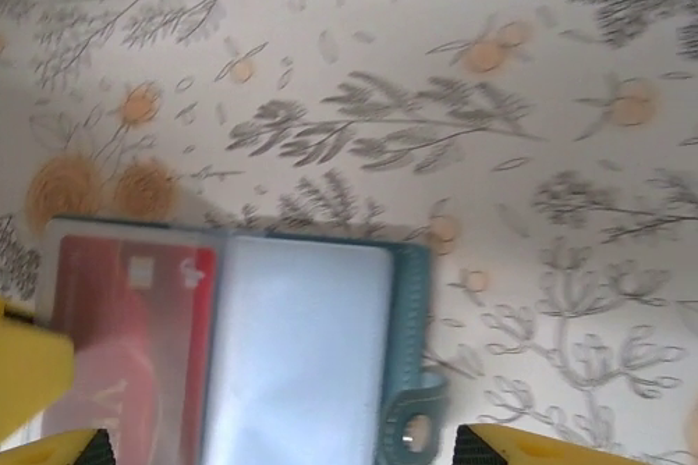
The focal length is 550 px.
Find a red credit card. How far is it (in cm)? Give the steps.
Position in the image: (133, 301)
Edges: (118, 463), (138, 243)
Size in the image = √((138 - 118)² + (463 - 243)²) = 221 px
Real size ≈ 8.4 cm
Depth = focal length × real size / size in the image = 550 × 8.4 / 221 = 20.9 cm
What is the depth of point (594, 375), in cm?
16.5
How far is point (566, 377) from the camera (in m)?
0.17
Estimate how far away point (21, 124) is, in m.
0.25
